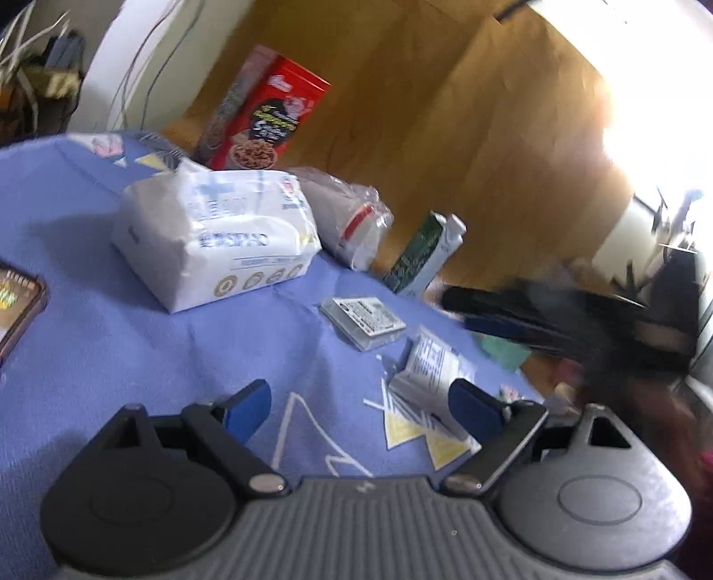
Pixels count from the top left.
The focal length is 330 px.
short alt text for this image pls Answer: Gripper facing assorted packages on blue cloth
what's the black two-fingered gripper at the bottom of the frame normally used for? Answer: It's used to grasp and move objects.
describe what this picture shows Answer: A tilted wrist-camera view over a blue cloth-covered surface with several packages on it, including a white plastic-wrapped pack and a red box, with a black gripper in front and a blurry dark shape on the right.
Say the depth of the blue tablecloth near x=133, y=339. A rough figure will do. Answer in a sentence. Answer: It's 5 inches away.
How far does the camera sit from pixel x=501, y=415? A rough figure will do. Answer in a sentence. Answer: It's roughly 4 inches from the lens.
